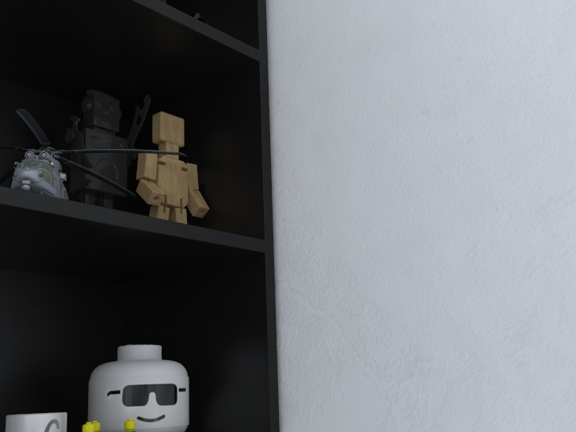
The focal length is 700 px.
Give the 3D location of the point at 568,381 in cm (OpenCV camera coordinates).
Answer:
(30, 18, 74)

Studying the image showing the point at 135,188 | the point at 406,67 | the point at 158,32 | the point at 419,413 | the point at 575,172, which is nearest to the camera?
the point at 575,172

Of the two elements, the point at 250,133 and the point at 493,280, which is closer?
the point at 493,280

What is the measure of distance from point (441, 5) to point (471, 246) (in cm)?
33

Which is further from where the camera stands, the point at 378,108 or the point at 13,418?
the point at 378,108

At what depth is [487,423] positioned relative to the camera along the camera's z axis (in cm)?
79

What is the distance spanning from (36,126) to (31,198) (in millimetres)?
109

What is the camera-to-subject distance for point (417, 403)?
2.82 ft

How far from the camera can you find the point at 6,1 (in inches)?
36.9

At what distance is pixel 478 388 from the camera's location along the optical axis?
0.81 m

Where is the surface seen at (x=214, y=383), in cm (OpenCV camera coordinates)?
(-11, 25, 107)

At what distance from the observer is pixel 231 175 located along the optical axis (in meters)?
1.12

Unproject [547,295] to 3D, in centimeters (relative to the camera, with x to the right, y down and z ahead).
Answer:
(29, 9, 77)

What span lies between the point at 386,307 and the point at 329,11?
46cm

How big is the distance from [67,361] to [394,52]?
0.70 metres

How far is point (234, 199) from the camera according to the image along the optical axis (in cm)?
110

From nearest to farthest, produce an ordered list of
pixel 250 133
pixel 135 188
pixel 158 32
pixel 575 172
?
1. pixel 575 172
2. pixel 158 32
3. pixel 250 133
4. pixel 135 188

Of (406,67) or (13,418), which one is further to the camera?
(406,67)

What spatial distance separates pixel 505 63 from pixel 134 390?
2.10ft

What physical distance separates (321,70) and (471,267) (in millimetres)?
395

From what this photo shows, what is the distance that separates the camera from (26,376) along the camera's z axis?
3.54 feet

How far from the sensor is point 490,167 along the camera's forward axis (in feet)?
2.78

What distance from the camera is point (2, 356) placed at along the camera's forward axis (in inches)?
41.7
